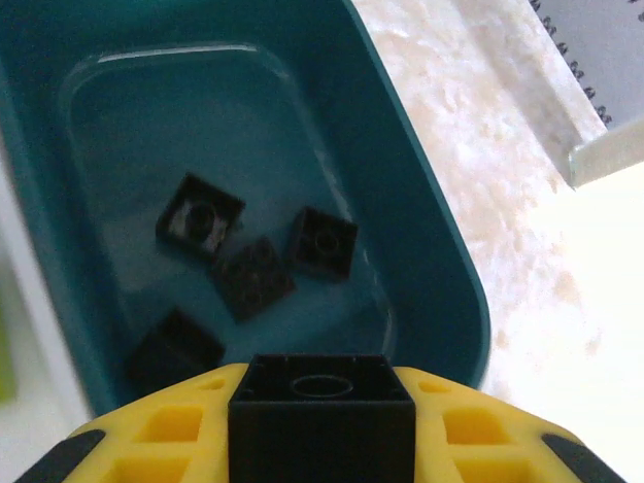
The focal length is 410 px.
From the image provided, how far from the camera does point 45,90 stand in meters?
0.182

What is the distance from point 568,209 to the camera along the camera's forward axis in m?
0.337

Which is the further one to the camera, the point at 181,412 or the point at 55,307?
the point at 55,307

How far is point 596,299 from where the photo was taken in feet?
1.050

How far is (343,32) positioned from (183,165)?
0.362 feet

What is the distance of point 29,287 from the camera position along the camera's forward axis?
12.3 cm

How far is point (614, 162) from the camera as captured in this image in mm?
314

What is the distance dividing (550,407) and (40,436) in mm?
294

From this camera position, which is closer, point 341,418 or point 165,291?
point 341,418

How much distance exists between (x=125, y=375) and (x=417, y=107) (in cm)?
25.6

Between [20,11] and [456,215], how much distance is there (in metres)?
0.259

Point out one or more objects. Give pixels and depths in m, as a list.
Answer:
- teal tray (433, 260): 0.207 m
- black brick (323, 425): 0.062 m

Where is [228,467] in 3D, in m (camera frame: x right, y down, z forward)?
(-0.013, 0.031, 0.055)

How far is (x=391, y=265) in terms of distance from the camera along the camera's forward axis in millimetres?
235

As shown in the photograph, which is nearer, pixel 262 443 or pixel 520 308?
pixel 262 443

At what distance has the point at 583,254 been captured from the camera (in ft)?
1.079

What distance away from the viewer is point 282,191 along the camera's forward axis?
9.25 inches

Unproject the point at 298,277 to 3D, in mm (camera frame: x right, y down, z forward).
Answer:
(-13, 20, 225)
